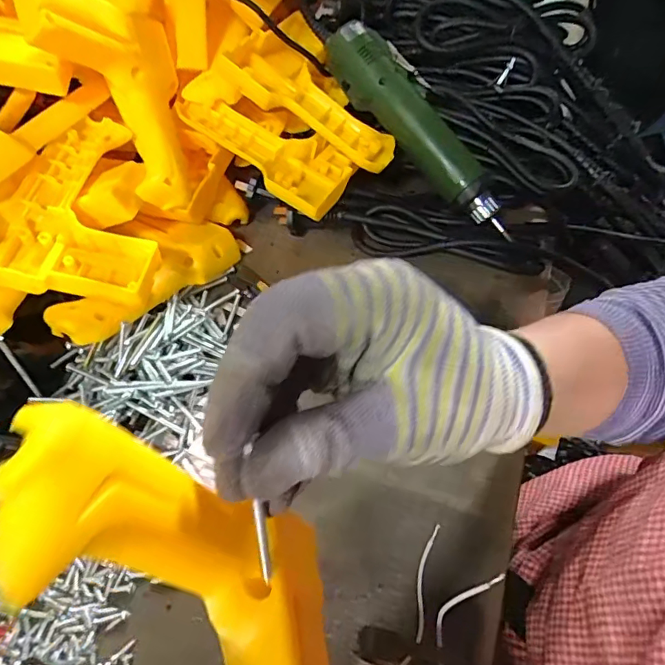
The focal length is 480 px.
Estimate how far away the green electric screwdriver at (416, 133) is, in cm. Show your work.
Opposite edges: (327, 40), (509, 236)
Real size parallel to the image plane ~ 22.4 cm
Apparent size = sqrt((509 - 327)**2 + (236 - 40)**2) = 267 px
Distance from the camera = focal length * real size / apparent size = 480 * 22.4 / 267 = 40.3 cm
